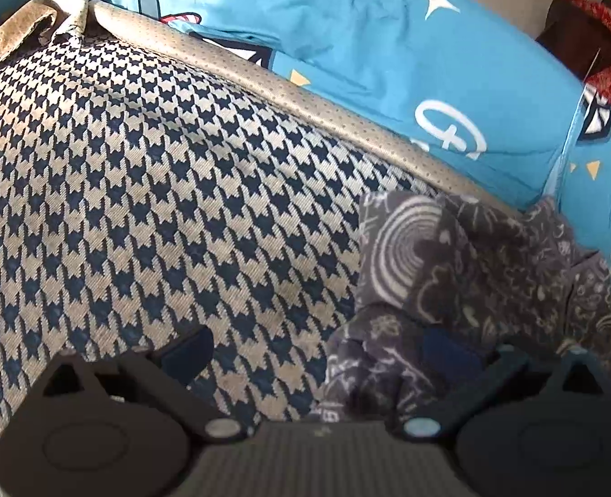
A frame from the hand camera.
What is the distance between the camera and the point at (166, 57)? -> It's 0.292m away.
Checking: how far is the point at (391, 275) from my camera right now? -> Looks like 0.173m.
Could you work out the distance between the point at (166, 57) and the point at (218, 415)? -> They're about 0.354m apart.
Compute the depth of the point at (251, 350) in camera coordinates. -> The depth is 0.181m.
